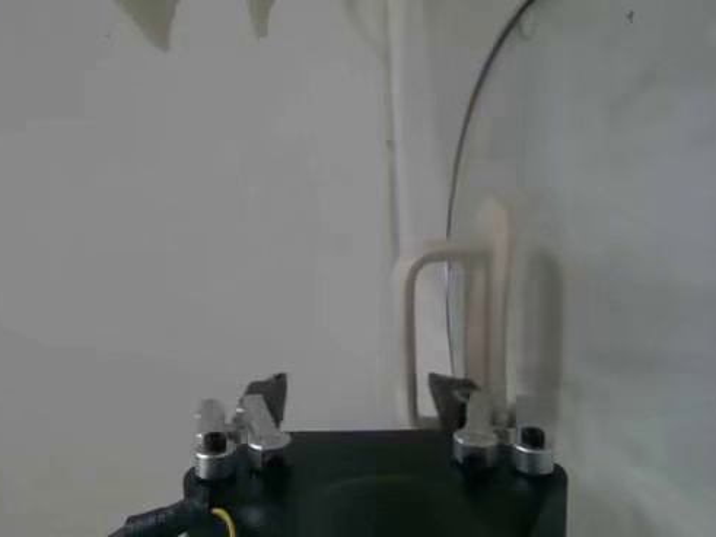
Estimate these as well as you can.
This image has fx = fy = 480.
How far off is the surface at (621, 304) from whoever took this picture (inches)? Roughly 7.0 in.
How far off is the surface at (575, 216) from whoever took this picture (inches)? Roughly 8.1 in.
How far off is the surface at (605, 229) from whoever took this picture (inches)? Roughly 7.3 in.
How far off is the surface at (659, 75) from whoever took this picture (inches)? Roughly 6.1 in.
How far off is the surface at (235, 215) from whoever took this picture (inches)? Roughly 21.9 in.
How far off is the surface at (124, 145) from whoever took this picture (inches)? Roughly 21.1 in.
